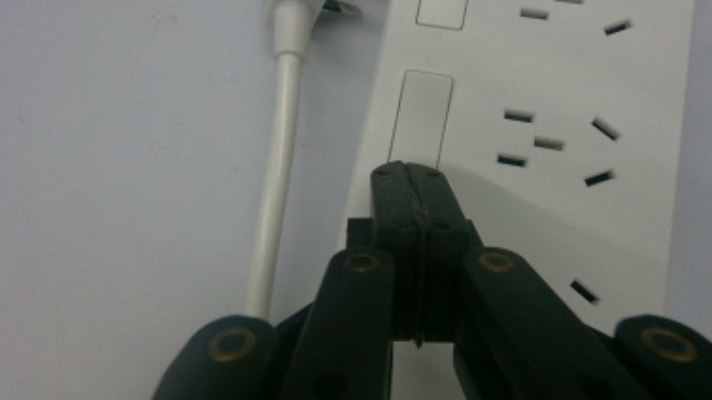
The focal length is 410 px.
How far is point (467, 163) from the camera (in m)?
0.112
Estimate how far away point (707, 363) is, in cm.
5.3
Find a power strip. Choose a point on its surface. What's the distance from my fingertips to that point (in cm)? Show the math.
Where the fingertips would meet: pixel (400, 197), depth ≈ 11.2 cm
Power strip: pixel (527, 95), depth ≈ 11.3 cm
Forward = object depth - fingertip depth = 11.3 - 11.2 = 0.1 cm
Right of the fingertips ≈ 3.5 cm
Down from the fingertips ≈ -2.8 cm
Total distance = √(forward² + right² + down²) = √(0.1² + 3.5² + (-2.8)²) = 4.5 cm
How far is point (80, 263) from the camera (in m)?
0.145
